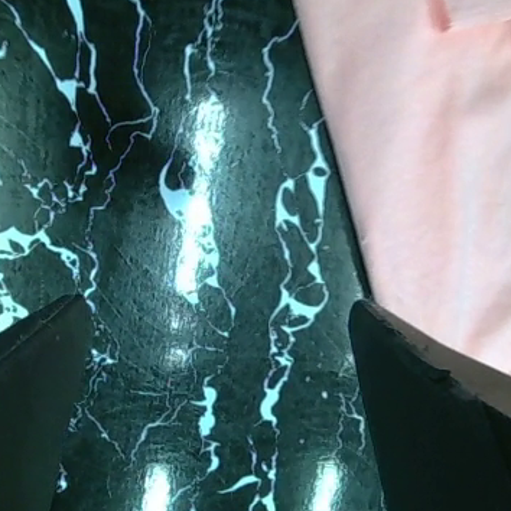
- Which way should I jog the tool to line it up with the peach cloth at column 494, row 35, left or right? Tell me briefly.
- Right for the peach cloth.
- What's the range from the camera to the peach cloth? Measure in inches. Tell me briefly.
- 10.2 inches, roughly.
